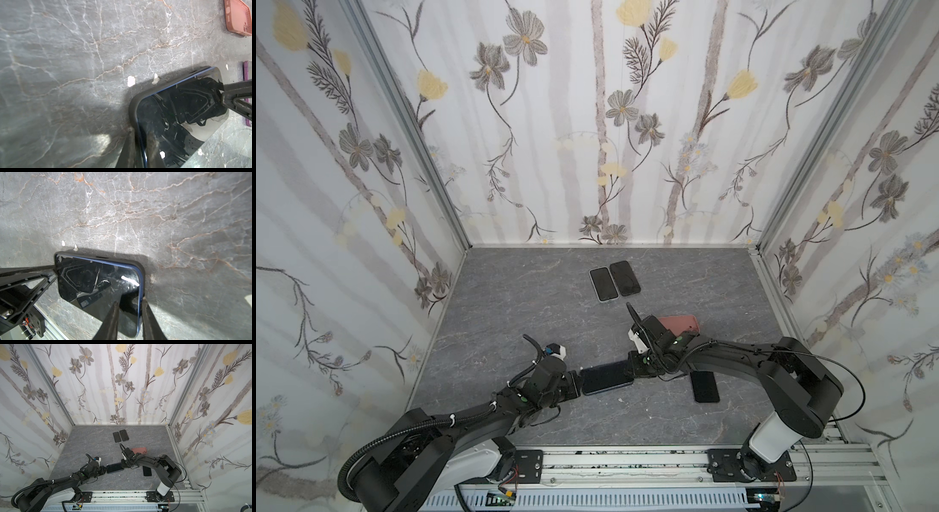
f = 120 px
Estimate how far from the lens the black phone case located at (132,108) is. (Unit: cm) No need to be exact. About 10 centimetres
